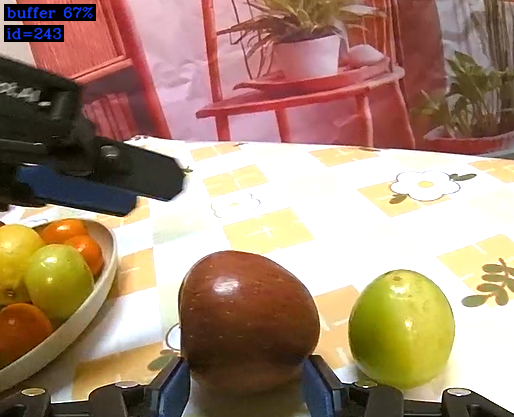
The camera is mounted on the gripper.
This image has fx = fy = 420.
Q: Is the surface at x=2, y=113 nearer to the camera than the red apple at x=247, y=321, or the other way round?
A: the surface at x=2, y=113
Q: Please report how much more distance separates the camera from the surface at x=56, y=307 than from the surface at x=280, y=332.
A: 9.3 centimetres
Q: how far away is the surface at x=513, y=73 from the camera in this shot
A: 90.5 centimetres
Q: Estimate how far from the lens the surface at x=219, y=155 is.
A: 47.2 centimetres
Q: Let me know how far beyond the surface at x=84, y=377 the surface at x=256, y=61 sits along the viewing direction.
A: 61.0 centimetres
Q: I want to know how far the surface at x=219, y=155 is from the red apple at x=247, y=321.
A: 35.7 centimetres
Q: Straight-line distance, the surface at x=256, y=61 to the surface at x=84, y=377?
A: 72.7 centimetres
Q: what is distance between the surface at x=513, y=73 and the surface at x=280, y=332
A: 108.3 centimetres
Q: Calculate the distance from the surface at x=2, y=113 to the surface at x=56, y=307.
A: 16.1 centimetres
